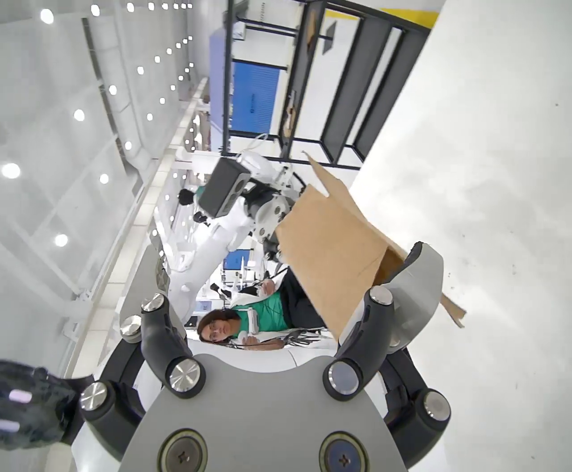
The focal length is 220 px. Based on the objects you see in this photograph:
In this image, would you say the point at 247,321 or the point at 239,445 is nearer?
the point at 239,445

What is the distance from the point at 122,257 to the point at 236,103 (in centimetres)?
351.8

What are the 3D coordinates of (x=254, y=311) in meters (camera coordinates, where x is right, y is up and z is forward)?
(-0.124, -0.529, 1.297)

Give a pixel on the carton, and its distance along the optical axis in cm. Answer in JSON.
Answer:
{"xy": [330, 250], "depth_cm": 18.2}

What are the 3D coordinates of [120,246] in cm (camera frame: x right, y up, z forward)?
(-300.4, -41.9, 411.4)

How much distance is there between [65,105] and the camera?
304.0cm

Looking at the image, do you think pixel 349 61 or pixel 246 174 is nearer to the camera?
pixel 246 174

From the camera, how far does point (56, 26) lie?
2620 millimetres

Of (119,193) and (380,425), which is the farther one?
(119,193)

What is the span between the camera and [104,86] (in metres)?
3.667

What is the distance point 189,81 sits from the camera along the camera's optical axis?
19.652ft

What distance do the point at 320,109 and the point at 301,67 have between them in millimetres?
1346

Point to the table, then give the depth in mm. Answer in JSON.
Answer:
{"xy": [469, 178], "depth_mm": 299}

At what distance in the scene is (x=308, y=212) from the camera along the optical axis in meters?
0.220

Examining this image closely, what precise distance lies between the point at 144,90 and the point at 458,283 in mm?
6001

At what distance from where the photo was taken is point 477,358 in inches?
10.70

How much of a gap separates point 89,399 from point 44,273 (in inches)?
176.97

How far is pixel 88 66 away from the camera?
3.294m

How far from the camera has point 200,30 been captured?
5072 millimetres
